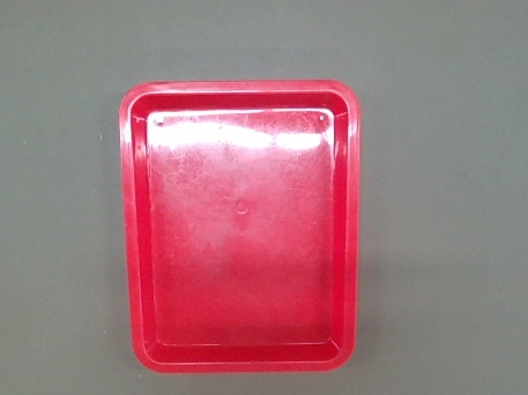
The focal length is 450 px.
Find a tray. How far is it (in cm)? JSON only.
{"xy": [131, 210], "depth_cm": 50.7}
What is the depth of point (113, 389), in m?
0.572
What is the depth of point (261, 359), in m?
0.545
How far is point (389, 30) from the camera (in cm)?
50.6
